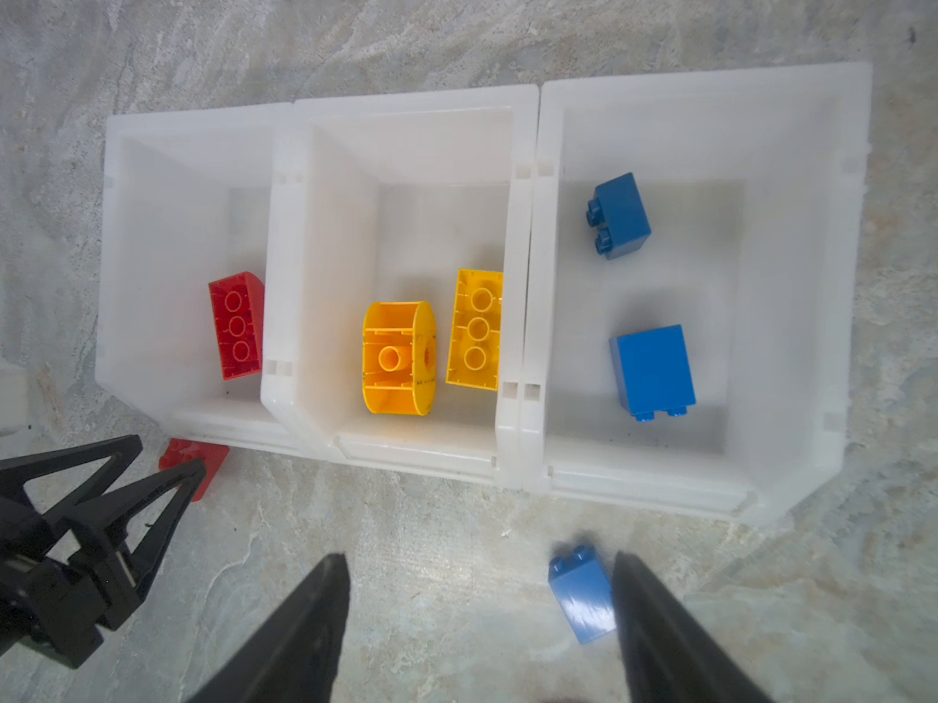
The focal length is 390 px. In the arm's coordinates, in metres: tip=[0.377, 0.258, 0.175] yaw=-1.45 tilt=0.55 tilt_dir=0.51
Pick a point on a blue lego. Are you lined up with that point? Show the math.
Blue lego: pixel (577, 582)
Spot straight below the gripper: (525, 470)
Gap right in the picture ≈ 0.025 m
Gap up in the picture ≈ -0.068 m
Picture right, in the arm's axes = (cos(yaw), sin(yaw)) = (cos(-1.45), sin(-1.45)) = (0.121, -0.993)
Picture up, in the arm's axes = (-sin(yaw), cos(yaw)) = (0.993, 0.121)
Move = gap right · picture right + gap up · picture up = 0.025 · (0.121, -0.993) + (-0.068) · (0.993, 0.121) = (-0.064, -0.033) m
Target = tip + move = (0.377, 0.258) + (-0.064, -0.033) = (0.313, 0.225) m
Length of the move = √((-0.064)² + (-0.033)²) = 0.072 m
Lined up (within 0.02 m)? 0.072 ≥ 0.02, so no
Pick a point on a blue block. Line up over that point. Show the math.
Blue block: pixel (648, 355)
Spot straight below the gripper: (525, 470)
Gap right in the picture ≈ 0.061 m
Gap up in the picture ≈ 0.053 m
Picture right, in the arm's axes = (cos(yaw), sin(yaw)) = (cos(-1.45), sin(-1.45)) = (0.121, -0.993)
Picture up, in the arm's axes = (-sin(yaw), cos(yaw)) = (0.993, 0.121)
Move = gap right · picture right + gap up · picture up = 0.061 · (0.121, -0.993) + 0.053 · (0.993, 0.121) = (0.060, -0.054) m
Target = tip + move = (0.377, 0.258) + (0.060, -0.054) = (0.437, 0.204) m
Length of the move = √(0.060² + (-0.054)²) = 0.081 m
Lined up before the move (within 0.02 m)? 0.081 ≥ 0.02, so no
